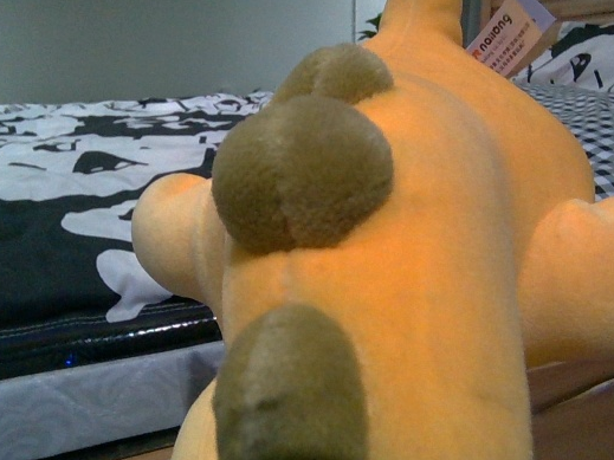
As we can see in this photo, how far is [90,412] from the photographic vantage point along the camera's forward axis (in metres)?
0.281

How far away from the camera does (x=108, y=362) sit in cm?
28.0

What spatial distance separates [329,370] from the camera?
5.7 cm

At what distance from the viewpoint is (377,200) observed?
0.067 meters

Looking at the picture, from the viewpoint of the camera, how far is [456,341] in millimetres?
62

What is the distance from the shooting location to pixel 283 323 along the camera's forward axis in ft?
0.201

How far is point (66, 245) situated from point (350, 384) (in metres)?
0.326

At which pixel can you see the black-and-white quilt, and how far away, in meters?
[53,175], 0.521 meters

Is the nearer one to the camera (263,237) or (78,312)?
(263,237)

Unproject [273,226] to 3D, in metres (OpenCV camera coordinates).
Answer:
(-0.005, 0.000, 0.065)

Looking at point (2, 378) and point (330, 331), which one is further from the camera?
point (2, 378)

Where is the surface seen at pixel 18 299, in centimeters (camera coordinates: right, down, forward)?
(-17.3, 4.2, 28.6)

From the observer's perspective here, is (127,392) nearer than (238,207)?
No

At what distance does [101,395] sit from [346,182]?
27.2 cm

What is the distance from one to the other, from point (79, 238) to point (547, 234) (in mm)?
319

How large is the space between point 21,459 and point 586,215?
1.041ft

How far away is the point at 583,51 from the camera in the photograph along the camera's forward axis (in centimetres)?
100.8

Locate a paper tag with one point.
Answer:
(508, 32)

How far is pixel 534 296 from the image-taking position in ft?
0.365
